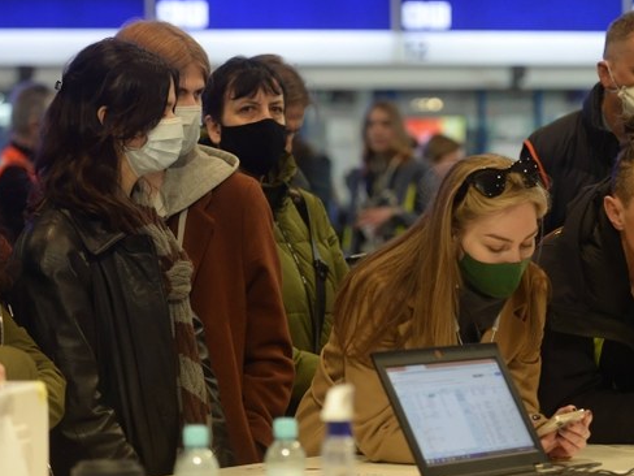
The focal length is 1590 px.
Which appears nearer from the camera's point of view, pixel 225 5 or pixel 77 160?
pixel 77 160

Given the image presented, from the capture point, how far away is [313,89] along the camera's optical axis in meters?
7.77

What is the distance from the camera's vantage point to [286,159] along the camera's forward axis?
4.33 metres

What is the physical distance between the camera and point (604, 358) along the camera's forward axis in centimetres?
368

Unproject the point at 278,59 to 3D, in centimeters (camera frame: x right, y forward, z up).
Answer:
(-11, 469, 53)

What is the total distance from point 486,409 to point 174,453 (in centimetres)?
70

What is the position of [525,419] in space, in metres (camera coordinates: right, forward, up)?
(0.41, 3.14, -0.36)

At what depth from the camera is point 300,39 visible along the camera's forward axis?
299 inches

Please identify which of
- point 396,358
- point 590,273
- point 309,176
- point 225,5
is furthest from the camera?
point 225,5

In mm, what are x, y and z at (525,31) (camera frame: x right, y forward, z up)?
(1033, 7832, 1020)

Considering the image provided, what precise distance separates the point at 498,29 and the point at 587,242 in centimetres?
423

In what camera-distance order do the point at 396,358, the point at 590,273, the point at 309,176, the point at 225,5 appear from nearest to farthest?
the point at 396,358 → the point at 590,273 → the point at 309,176 → the point at 225,5

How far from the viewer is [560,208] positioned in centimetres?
448

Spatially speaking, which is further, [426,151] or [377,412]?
[426,151]

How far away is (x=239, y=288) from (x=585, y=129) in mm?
1276

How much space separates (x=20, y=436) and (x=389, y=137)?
4707 millimetres

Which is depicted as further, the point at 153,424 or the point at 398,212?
the point at 398,212

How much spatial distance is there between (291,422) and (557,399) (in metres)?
1.37

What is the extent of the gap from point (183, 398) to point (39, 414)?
965 millimetres

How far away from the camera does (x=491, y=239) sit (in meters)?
3.34

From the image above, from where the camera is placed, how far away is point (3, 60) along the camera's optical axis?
7.39 meters

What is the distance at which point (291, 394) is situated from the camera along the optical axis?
3.93m

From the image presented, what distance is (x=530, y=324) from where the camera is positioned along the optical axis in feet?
11.3
